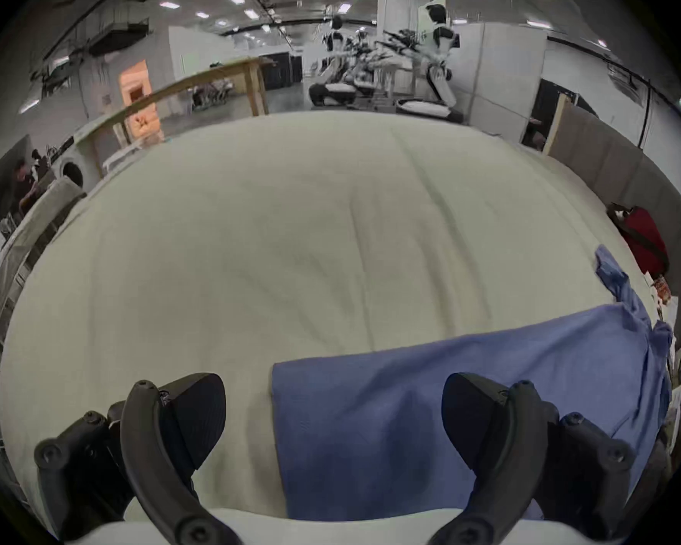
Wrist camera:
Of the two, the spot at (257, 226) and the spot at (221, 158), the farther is the spot at (221, 158).
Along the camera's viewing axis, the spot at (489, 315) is 144 mm out.
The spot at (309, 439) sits 91 mm from the camera.
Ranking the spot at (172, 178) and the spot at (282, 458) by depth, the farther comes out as the spot at (172, 178).
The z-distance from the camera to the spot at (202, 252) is 178 mm.
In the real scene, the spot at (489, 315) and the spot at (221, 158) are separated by 456 mm, point to point.
